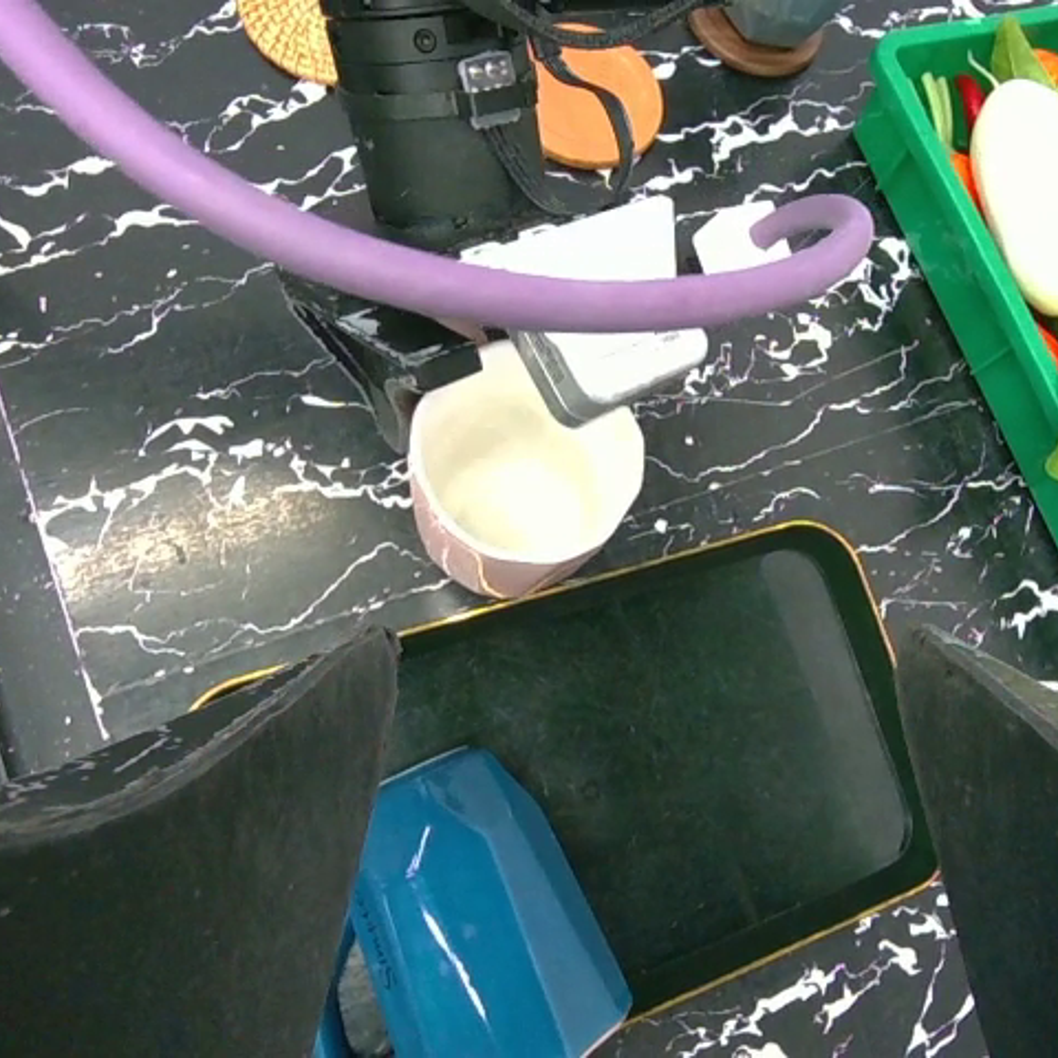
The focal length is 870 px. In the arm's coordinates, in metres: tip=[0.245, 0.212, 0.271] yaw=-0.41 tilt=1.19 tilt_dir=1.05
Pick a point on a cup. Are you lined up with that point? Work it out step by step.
Cup: pixel (521, 494)
Where the gripper would land if lowered straight down: (506, 748)
Gap right in the picture ≈ -0.005 m
Gap up in the picture ≈ 0.090 m
Picture right, in the arm's axes = (cos(yaw), sin(yaw)) = (cos(-0.41), sin(-0.41)) = (0.917, -0.399)
Picture up, in the arm's axes = (-sin(yaw), cos(yaw)) = (0.399, 0.917)
Move = gap right · picture right + gap up · picture up = -0.005 · (0.917, -0.399) + 0.090 · (0.399, 0.917) = (0.031, 0.085) m
Goal = tip + move = (0.245, 0.212) + (0.031, 0.085) = (0.276, 0.297) m
Length of the move = √(0.031² + 0.085²) = 0.090 m
Lined up (within 0.02 m)? 0.090 ≥ 0.02, so no
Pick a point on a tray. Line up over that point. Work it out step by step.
Tray: pixel (691, 706)
Where the gripper would land if lowered straight down: (506, 748)
Gap right in the picture ≈ 0.086 m
Gap up in the picture ≈ 0.020 m
Picture right, in the arm's axes = (cos(yaw), sin(yaw)) = (cos(-0.41), sin(-0.41)) = (0.917, -0.399)
Picture up, in the arm's axes = (-sin(yaw), cos(yaw)) = (0.399, 0.917)
Move = gap right · picture right + gap up · picture up = 0.086 · (0.917, -0.399) + 0.020 · (0.399, 0.917) = (0.087, -0.016) m
Goal = tip + move = (0.245, 0.212) + (0.087, -0.016) = (0.332, 0.196) m
Length of the move = √(0.087² + (-0.016)²) = 0.088 m
Already lined up (within 0.02 m)? 0.088 ≥ 0.02, so no
